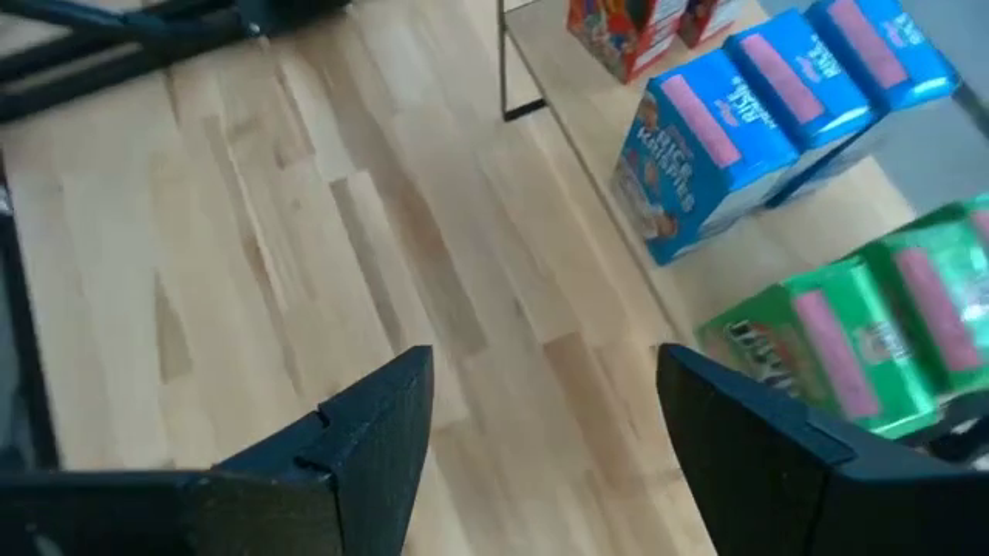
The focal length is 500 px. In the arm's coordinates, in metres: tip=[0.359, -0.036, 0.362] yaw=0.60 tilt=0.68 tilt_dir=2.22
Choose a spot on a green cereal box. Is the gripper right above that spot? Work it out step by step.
Green cereal box: at (929, 261)
Where the gripper would land: (532, 424)
Error right in the picture ≈ 0.172 m
Error up in the picture ≈ 0.059 m
Picture right, in the arm's axes = (cos(yaw), sin(yaw)) = (cos(0.60), sin(0.60)) = (0.825, 0.565)
Picture up, in the arm's axes = (-sin(yaw), cos(yaw)) = (-0.565, 0.825)
Move = error right × picture right + error up × picture up = 0.172 × (0.825, 0.565) + 0.059 × (-0.565, 0.825) = (0.109, 0.146) m
Target = tip + move = (0.359, -0.036) + (0.109, 0.146) = (0.468, 0.110) m
Length of the move = √(0.109² + 0.146²) = 0.182 m
Lined up (within 0.02 m)? 0.182 ≥ 0.02, so no
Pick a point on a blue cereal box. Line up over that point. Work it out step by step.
Blue cereal box: at (708, 153)
Where the gripper would land: (532, 424)
Error right in the picture ≈ 0.082 m
Error up in the picture ≈ 0.114 m
Picture right, in the arm's axes = (cos(yaw), sin(yaw)) = (cos(0.60), sin(0.60)) = (0.825, 0.565)
Picture up, in the arm's axes = (-sin(yaw), cos(yaw)) = (-0.565, 0.825)
Move = error right × picture right + error up × picture up = 0.082 × (0.825, 0.565) + 0.114 × (-0.565, 0.825) = (0.003, 0.140) m
Target = tip + move = (0.359, -0.036) + (0.003, 0.140) = (0.362, 0.104) m
Length of the move = √(0.003² + 0.140²) = 0.140 m
Lined up already (within 0.02 m)? 0.140 ≥ 0.02, so no
